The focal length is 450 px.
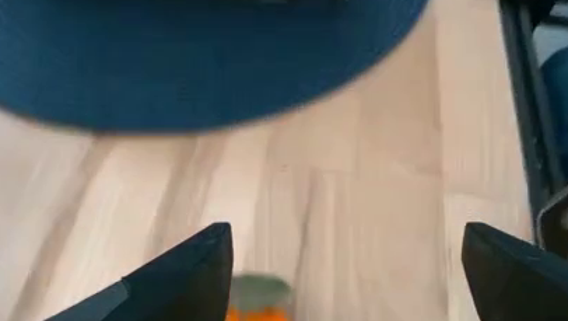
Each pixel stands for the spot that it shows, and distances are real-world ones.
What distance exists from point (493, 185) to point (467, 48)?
0.105m

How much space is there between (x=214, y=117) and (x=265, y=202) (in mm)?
61

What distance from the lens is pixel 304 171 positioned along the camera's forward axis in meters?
0.240

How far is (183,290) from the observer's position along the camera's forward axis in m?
0.077

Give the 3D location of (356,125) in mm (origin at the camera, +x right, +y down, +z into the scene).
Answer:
(41, -20, 258)

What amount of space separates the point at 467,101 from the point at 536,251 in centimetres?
20.1

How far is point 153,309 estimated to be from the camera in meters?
0.067

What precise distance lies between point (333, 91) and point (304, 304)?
12.8 cm

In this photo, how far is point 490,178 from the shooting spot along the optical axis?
23.8 centimetres

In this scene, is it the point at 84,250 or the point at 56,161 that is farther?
the point at 56,161

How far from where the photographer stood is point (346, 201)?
0.230 meters

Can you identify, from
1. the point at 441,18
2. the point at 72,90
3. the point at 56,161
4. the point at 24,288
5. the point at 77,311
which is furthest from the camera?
the point at 441,18

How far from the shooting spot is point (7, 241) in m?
0.218

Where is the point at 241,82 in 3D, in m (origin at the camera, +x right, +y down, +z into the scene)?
(-0.025, -0.047, 0.272)

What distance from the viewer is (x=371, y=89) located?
27.3cm

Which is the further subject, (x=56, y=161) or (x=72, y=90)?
(x=72, y=90)

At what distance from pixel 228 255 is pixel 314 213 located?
0.403 ft

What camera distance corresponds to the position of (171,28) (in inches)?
11.69

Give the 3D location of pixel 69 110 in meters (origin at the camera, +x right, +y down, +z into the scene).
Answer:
(-0.120, -0.028, 0.258)

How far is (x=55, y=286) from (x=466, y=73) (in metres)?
0.256

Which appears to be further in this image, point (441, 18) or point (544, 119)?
point (441, 18)

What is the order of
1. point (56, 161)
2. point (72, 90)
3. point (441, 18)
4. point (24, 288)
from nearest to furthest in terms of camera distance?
point (24, 288), point (56, 161), point (72, 90), point (441, 18)

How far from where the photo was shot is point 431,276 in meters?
0.208
